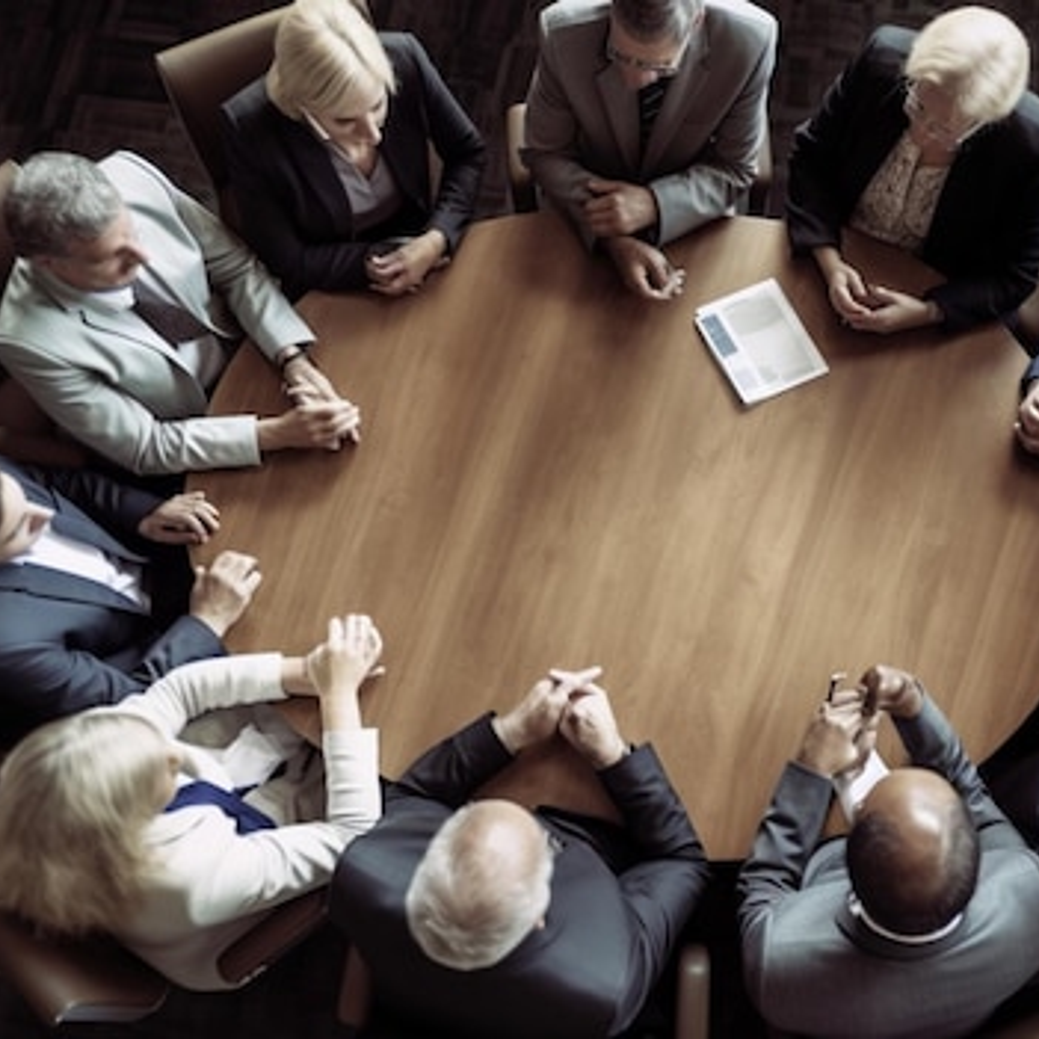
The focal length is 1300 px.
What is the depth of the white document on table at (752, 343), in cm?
291.8
